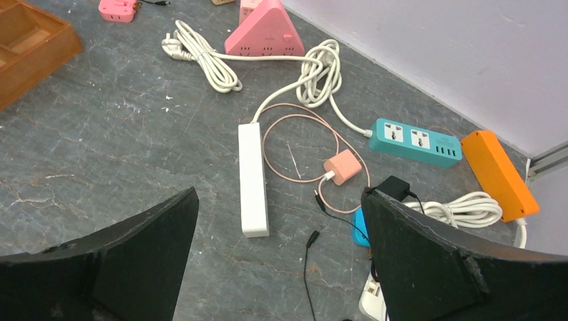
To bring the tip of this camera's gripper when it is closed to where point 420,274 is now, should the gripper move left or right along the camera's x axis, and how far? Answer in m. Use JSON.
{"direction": "right", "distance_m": 0.043}

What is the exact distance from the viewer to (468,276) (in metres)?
0.065

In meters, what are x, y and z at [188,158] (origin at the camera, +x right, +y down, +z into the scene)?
(-0.141, -0.005, 0.433)

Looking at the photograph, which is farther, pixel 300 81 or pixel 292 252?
pixel 300 81

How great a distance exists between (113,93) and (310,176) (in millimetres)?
341

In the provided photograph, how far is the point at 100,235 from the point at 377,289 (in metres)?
0.370

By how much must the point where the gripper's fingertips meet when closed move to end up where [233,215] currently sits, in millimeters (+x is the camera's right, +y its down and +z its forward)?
(-67, 58, 256)

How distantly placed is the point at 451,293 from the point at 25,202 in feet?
1.546

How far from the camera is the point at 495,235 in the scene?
0.465 m

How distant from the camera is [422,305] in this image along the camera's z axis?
8.6 centimetres

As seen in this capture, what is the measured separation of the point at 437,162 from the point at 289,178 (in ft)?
0.876

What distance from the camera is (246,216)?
35.9 centimetres

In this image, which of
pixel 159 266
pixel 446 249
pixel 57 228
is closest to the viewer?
pixel 446 249

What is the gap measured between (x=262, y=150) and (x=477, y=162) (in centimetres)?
38.7

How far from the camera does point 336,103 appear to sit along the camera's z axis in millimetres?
538

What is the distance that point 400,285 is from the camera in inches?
3.99

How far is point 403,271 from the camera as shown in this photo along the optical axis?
100mm

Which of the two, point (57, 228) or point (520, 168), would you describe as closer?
point (57, 228)

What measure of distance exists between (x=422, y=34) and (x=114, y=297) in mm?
634

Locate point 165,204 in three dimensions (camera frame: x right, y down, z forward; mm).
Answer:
(-47, 18, 117)

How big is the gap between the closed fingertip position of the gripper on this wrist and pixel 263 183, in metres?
0.229

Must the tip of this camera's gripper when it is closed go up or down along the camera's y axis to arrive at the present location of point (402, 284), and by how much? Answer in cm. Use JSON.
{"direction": "down", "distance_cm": 2.6}

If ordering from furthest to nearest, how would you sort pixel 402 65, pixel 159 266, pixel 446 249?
1. pixel 402 65
2. pixel 159 266
3. pixel 446 249

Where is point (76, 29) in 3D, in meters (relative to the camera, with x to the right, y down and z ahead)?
(-0.366, -0.234, 0.508)

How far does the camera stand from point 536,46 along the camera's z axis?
467 millimetres

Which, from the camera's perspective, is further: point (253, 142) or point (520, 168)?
point (520, 168)

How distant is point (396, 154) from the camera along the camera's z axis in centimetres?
50.2
